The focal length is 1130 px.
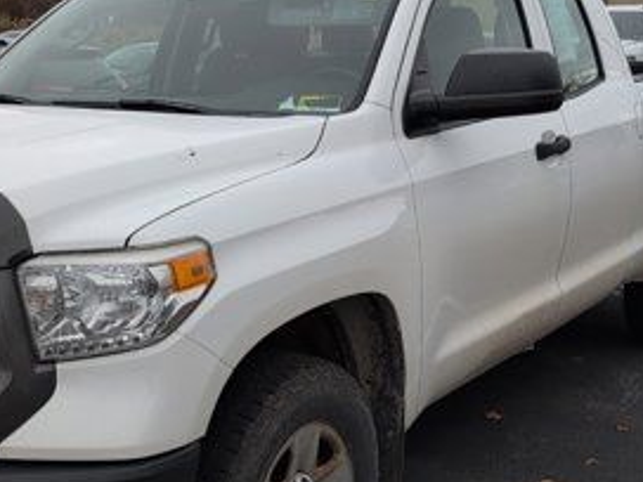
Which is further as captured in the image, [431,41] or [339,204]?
[431,41]

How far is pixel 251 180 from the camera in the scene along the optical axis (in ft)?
9.62

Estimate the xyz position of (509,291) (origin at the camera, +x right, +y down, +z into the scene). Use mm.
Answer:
(661, 182, 4102)

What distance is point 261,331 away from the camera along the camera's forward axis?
2793 mm

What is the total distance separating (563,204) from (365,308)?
135 centimetres

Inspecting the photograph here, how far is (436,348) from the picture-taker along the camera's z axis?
3657 millimetres

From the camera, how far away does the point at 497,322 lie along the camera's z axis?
4.04m

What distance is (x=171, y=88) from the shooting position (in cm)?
375

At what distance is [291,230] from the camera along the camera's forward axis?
2949mm

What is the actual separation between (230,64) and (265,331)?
128 cm

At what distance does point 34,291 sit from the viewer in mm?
2467

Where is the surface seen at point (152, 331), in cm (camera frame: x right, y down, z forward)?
(-38, 21, 252)

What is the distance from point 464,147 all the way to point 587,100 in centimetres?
127

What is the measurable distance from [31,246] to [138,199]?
33cm

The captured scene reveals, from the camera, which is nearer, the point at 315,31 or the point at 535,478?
the point at 315,31

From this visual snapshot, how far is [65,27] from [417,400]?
6.57 feet

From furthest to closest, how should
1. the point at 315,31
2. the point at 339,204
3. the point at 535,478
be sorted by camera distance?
the point at 535,478 → the point at 315,31 → the point at 339,204

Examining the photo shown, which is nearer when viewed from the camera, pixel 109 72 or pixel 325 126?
pixel 325 126

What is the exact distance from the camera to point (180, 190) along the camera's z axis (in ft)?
9.17

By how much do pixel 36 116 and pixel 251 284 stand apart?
1.17 meters

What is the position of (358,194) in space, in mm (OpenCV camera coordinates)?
(100, -129, 3219)

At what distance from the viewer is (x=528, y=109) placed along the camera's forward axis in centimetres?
357

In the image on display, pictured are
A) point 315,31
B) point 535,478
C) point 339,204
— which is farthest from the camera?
point 535,478
